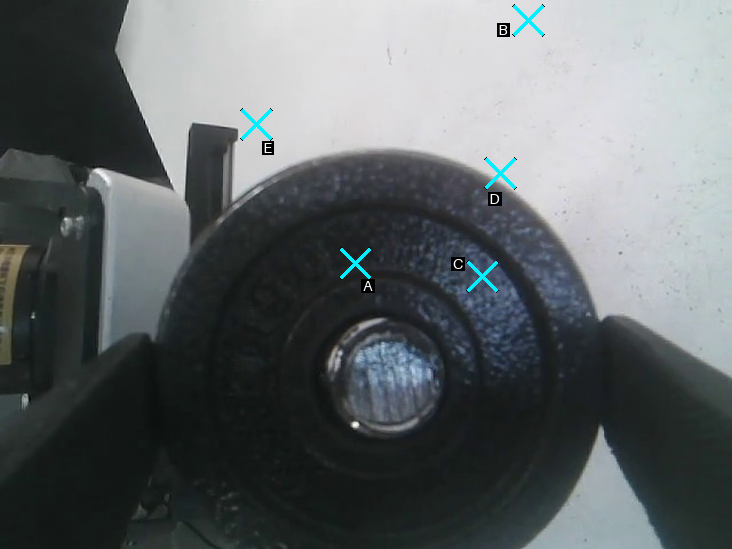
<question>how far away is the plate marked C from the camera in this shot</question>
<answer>About 98 mm.</answer>
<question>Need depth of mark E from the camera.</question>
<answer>About 528 mm.</answer>
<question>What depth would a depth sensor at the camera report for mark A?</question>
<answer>About 98 mm.</answer>
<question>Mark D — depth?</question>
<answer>About 317 mm.</answer>
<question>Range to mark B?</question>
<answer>About 313 mm.</answer>
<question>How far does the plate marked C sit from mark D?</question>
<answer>About 230 mm.</answer>
